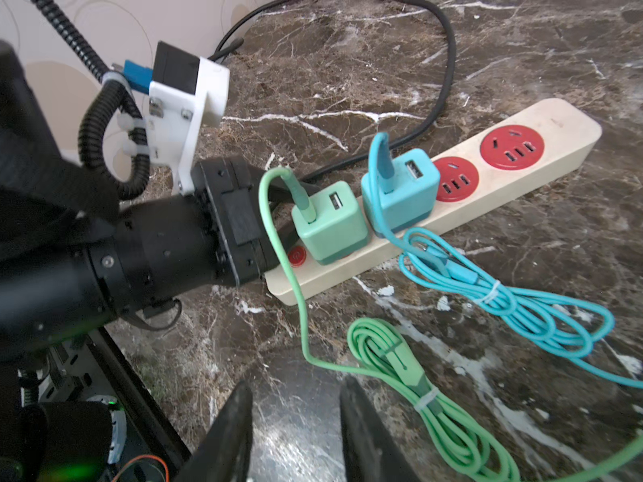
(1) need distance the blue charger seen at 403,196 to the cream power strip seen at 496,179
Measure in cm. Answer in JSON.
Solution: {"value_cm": 8.2}
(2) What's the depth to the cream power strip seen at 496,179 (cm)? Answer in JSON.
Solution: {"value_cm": 19.8}
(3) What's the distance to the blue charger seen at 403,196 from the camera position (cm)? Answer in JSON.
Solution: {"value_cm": 16.2}
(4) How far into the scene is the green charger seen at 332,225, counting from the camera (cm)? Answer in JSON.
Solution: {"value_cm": 16.9}
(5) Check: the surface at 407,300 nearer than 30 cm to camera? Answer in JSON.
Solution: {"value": true}
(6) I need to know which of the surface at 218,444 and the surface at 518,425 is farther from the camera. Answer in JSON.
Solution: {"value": "surface at 518,425"}
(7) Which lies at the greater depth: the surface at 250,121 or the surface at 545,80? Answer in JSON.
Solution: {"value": "surface at 250,121"}
